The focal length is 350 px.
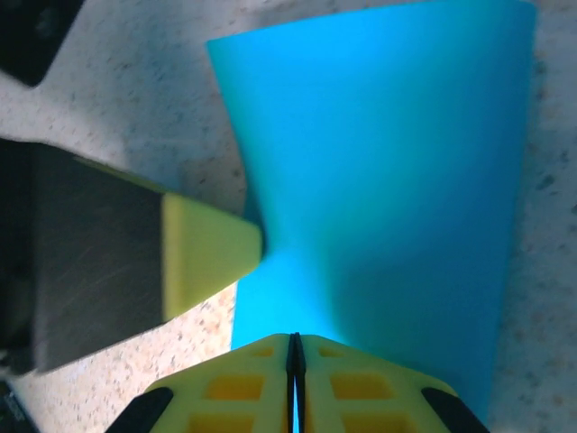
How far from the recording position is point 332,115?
9.5 centimetres

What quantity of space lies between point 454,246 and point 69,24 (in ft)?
0.48

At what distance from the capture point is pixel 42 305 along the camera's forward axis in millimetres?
89

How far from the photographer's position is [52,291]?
0.09 meters

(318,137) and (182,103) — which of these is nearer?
(318,137)

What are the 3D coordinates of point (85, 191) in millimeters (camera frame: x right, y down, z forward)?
(-52, -7, 89)

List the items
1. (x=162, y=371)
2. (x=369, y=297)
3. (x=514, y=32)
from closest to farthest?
(x=514, y=32) → (x=369, y=297) → (x=162, y=371)

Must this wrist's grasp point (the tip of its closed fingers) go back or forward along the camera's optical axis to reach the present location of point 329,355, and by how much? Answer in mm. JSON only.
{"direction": "back", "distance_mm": 17}

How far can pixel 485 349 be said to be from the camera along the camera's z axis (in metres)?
0.08

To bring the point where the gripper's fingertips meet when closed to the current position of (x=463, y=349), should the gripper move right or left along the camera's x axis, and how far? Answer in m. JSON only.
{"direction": "right", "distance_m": 0.040}

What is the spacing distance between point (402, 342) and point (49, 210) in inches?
3.74

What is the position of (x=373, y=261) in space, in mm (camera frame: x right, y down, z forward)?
(22, 11, 92)

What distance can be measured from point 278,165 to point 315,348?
0.05 metres

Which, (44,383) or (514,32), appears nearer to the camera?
(514,32)

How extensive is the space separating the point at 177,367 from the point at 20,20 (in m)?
0.15

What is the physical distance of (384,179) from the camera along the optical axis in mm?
88

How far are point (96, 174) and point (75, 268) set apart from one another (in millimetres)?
25

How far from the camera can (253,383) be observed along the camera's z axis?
69mm

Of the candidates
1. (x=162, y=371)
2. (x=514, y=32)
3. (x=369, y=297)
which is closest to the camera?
(x=514, y=32)

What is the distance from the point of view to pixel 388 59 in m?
0.09

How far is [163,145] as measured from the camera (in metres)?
0.16

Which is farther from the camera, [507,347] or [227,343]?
[227,343]

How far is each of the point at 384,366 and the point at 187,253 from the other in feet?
0.19

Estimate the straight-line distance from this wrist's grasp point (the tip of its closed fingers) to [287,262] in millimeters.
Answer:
31

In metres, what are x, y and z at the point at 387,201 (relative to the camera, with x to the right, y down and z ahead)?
(0.024, -0.005, 0.088)

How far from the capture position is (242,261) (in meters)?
0.12

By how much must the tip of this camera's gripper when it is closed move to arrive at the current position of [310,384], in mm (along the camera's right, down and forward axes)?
(2, -5, -30)
